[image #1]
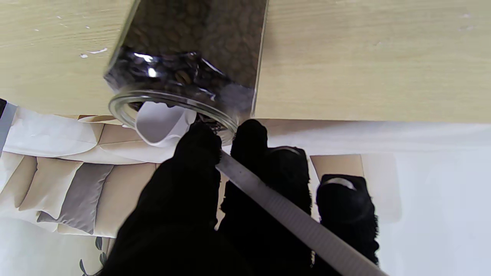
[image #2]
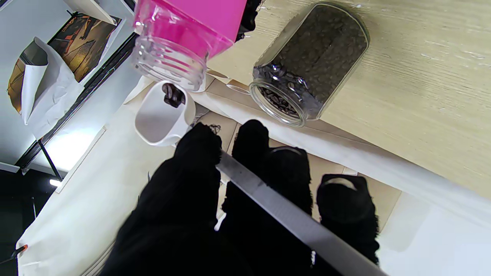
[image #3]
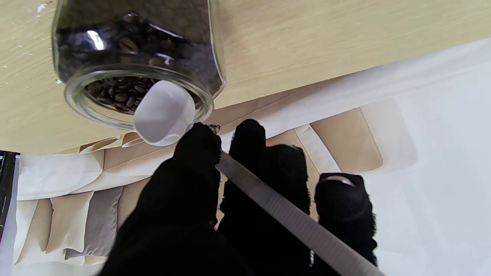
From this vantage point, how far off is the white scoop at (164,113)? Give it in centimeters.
approx. 12.6 cm
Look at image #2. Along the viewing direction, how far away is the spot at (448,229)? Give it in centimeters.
approx. 39.5 cm
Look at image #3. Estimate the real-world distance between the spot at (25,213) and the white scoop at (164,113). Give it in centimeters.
approx. 95.7 cm
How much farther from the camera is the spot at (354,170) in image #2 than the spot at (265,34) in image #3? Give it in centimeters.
24.8 cm
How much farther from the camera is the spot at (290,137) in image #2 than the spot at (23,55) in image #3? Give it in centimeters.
38.7 cm
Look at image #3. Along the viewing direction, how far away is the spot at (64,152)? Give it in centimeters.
approx. 68.0 cm
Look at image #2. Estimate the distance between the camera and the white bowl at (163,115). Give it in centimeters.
approx. 14.1 cm
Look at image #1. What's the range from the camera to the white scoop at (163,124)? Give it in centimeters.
approx. 13.5 cm
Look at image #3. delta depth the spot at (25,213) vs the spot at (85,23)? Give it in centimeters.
approx. 61.5 cm
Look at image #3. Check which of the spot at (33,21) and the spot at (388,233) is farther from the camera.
the spot at (388,233)
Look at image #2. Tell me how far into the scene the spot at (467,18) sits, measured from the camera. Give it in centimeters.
approx. 19.3 cm
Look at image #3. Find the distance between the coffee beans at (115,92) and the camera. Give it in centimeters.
approx. 13.4 cm
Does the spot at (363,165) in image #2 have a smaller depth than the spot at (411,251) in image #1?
no
